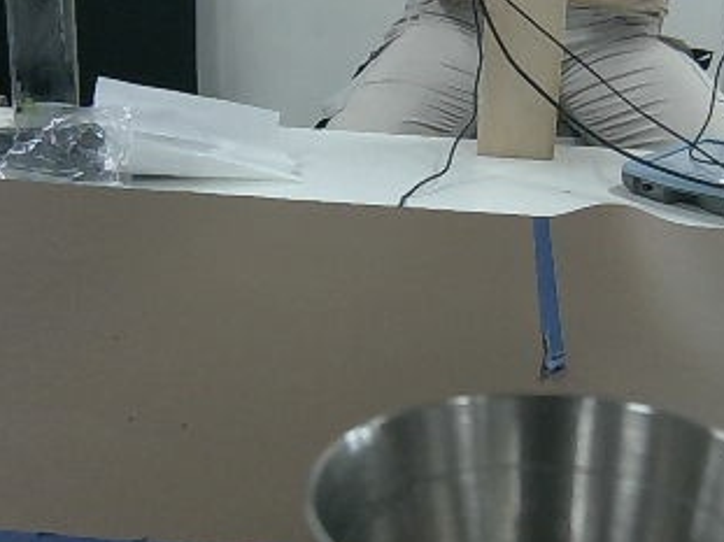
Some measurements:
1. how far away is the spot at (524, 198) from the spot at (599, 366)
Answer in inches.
26.1
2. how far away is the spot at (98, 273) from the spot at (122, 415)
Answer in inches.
6.5
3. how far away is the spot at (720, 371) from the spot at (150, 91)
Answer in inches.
31.7
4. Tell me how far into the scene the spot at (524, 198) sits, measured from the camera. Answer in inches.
44.4
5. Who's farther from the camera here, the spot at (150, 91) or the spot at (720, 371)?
spot at (150, 91)
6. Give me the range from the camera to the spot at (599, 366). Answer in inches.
18.9
